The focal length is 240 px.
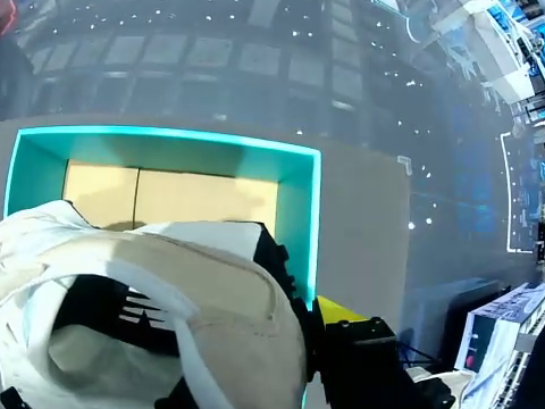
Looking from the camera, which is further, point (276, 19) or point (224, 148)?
point (276, 19)

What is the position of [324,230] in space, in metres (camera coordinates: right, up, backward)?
(0.084, -0.041, -0.386)

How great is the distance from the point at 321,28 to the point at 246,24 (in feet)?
0.59

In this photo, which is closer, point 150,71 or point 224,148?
point 224,148

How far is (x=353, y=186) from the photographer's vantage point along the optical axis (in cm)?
40.9

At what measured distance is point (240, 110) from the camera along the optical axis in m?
0.37

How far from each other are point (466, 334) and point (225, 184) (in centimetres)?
198.7

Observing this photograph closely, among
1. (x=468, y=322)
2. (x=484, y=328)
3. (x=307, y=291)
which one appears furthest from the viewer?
(x=468, y=322)

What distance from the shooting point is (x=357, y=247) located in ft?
1.31

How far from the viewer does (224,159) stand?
0.27m

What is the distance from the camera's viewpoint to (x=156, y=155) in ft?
0.85

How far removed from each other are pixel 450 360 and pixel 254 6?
235.6cm

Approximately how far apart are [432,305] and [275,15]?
1.69 m

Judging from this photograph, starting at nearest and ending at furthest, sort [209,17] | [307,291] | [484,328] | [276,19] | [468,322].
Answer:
[307,291] < [209,17] < [276,19] < [484,328] < [468,322]

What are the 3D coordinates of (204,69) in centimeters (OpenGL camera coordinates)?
(-12.1, 23.2, -36.1)

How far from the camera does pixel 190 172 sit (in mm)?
330

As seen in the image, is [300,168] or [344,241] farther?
[344,241]

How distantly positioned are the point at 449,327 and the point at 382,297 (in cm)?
158.0

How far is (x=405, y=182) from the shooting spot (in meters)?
0.45

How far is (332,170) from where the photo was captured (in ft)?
1.31

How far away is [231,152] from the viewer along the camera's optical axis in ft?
0.81

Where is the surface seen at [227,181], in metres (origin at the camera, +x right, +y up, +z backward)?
(-0.065, 0.034, -0.346)

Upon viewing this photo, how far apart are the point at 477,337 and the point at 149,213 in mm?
2062
